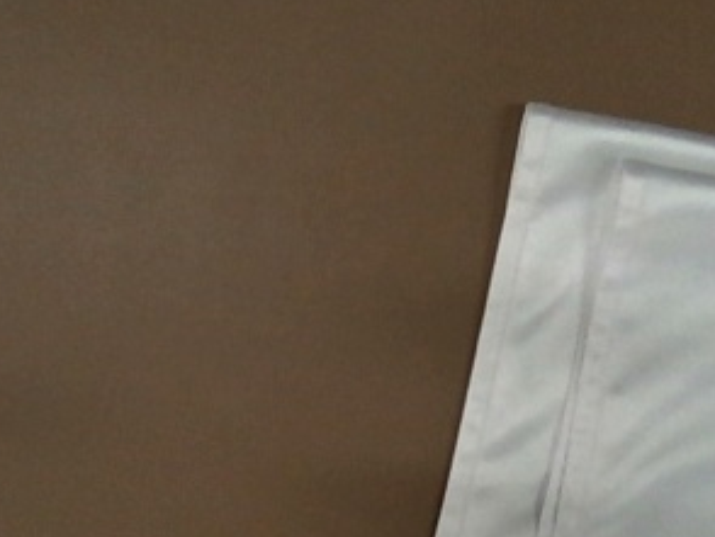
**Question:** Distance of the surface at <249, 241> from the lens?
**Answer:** 16.1 inches

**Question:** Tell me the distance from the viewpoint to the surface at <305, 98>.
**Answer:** 16.1 inches

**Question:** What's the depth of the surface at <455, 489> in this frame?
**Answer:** 16.0 inches

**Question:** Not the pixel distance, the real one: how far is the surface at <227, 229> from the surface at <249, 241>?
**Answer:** 0.4 inches

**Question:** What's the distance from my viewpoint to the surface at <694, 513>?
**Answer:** 16.0 inches

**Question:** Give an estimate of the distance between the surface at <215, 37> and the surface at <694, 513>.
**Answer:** 11.5 inches

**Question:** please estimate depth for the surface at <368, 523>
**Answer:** 16.1 inches

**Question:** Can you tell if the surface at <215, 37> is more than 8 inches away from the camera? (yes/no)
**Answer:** Yes

